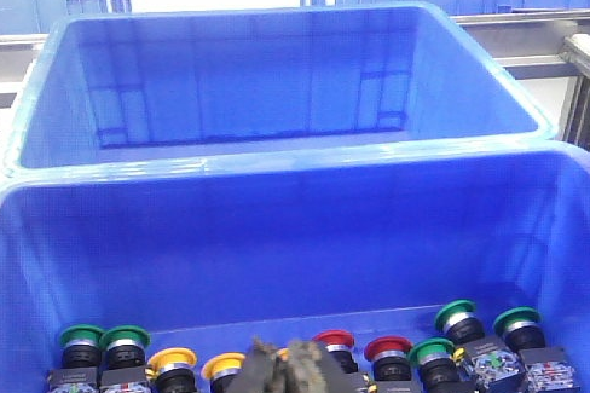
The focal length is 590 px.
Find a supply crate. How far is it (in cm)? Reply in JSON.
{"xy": [128, 92], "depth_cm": 70.8}
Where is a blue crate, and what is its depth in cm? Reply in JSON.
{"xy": [217, 256], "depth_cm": 46.3}
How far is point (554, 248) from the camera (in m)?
0.471
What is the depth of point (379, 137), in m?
0.768
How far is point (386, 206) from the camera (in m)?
0.454
